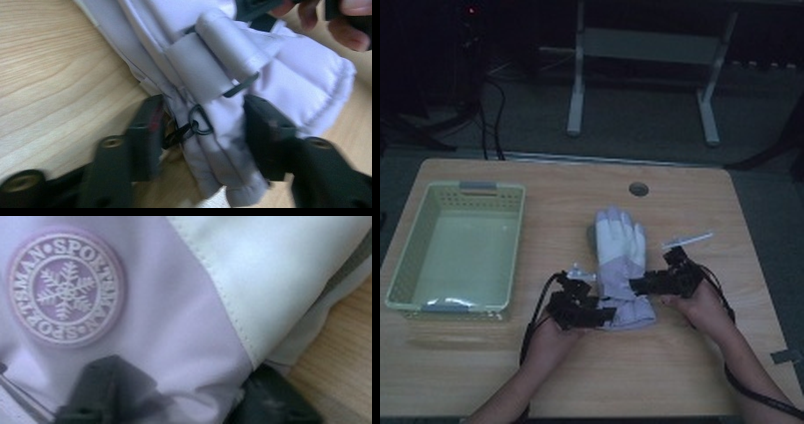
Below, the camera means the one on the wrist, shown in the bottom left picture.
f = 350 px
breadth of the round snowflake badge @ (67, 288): 3.0 cm
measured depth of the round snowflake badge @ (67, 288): 9.4 cm
